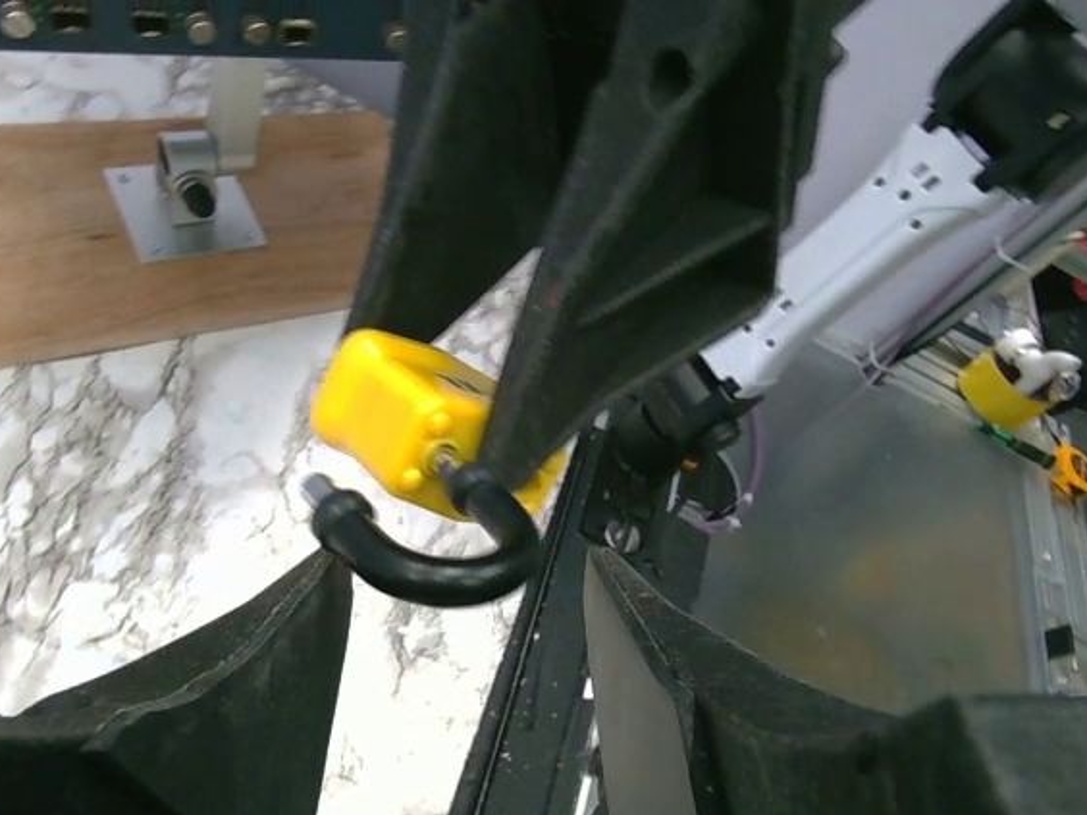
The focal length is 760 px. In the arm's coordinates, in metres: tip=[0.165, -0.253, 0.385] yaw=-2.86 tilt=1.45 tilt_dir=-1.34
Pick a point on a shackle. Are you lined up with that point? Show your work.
Shackle: pixel (421, 575)
Spot straight below the gripper: (468, 566)
Offset right in the picture ≈ -0.015 m
Offset up in the picture ≈ -0.017 m
Picture right, in the arm's axes = (cos(yaw), sin(yaw)) = (cos(-2.86), sin(-2.86)) = (-0.961, -0.278)
Picture up, in the arm's axes = (-sin(yaw), cos(yaw)) = (0.278, -0.961)
Move = offset right × picture right + offset up × picture up = -0.015 × (-0.961, -0.278) + (-0.017) × (0.278, -0.961) = (0.010, 0.021) m
Target = tip + move = (0.165, -0.253) + (0.010, 0.021) = (0.175, -0.232) m
Distance to move = √(0.010² + 0.021²) = 0.023 m
Lined up (within 0.02 m)? 0.023 ≥ 0.02, so no
